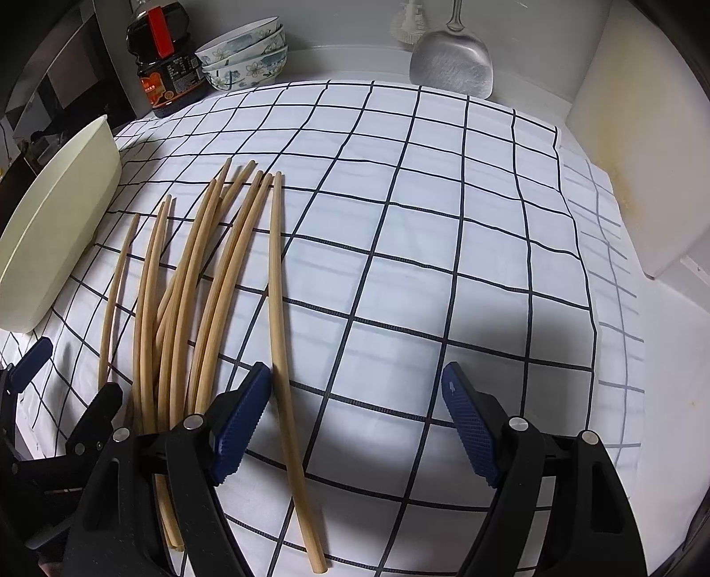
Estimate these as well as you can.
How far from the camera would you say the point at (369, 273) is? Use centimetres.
~14 cm

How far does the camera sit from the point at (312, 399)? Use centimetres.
~12 cm

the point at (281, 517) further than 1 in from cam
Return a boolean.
true

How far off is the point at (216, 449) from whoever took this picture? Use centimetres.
~6 cm

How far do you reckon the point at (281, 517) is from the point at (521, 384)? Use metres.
~0.13 m

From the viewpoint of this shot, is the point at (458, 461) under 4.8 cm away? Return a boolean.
false

